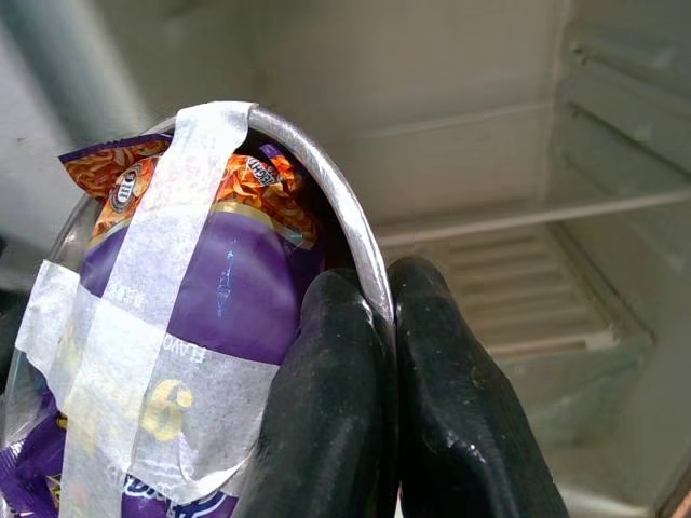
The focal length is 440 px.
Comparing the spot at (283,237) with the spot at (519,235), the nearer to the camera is the spot at (283,237).
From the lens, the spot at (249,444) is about 10.1 centimetres away.
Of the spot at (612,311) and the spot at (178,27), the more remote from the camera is the spot at (612,311).
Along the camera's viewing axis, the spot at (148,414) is 10.4 centimetres out.
